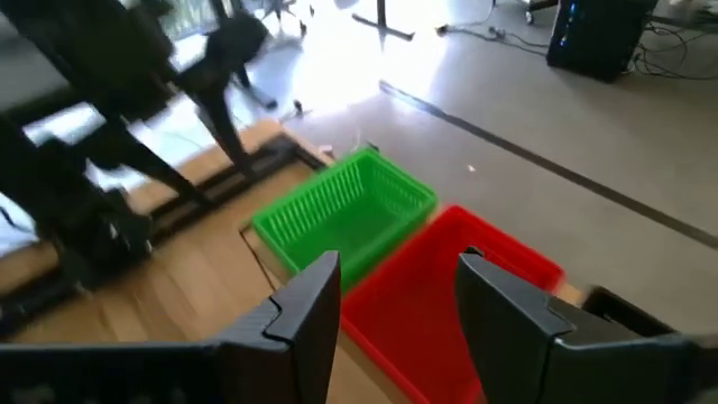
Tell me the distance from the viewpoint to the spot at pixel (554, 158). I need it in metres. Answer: The spot at pixel (554, 158) sits 2.05 m from the camera.
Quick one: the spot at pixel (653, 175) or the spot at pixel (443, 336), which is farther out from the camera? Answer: Between the spot at pixel (653, 175) and the spot at pixel (443, 336), the one that lies farther from the camera is the spot at pixel (653, 175).
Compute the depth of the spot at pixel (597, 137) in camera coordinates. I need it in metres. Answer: Relative to the camera, the spot at pixel (597, 137) sits at a depth of 2.15 m.
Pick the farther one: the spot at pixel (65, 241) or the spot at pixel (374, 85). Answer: Of the pair the spot at pixel (65, 241) and the spot at pixel (374, 85), the one farther out is the spot at pixel (374, 85).
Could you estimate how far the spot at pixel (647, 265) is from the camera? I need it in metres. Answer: The distance from the camera to the spot at pixel (647, 265) is 1.53 m.
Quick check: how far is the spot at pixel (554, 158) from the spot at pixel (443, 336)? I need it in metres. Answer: From the spot at pixel (554, 158) to the spot at pixel (443, 336) it is 2.01 m.
